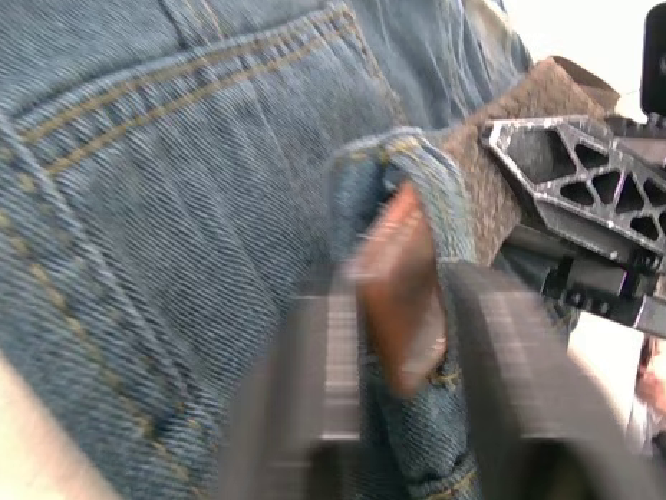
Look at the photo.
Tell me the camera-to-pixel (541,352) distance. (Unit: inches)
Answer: roughly 2.7 inches
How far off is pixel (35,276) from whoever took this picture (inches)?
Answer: roughly 3.6 inches
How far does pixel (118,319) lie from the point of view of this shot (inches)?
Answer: roughly 3.9 inches
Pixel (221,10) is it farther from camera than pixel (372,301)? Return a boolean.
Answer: true
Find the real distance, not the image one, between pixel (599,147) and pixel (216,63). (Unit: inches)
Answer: roughly 3.8 inches
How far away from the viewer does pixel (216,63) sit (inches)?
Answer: roughly 5.4 inches
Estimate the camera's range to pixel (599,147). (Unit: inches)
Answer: roughly 5.5 inches
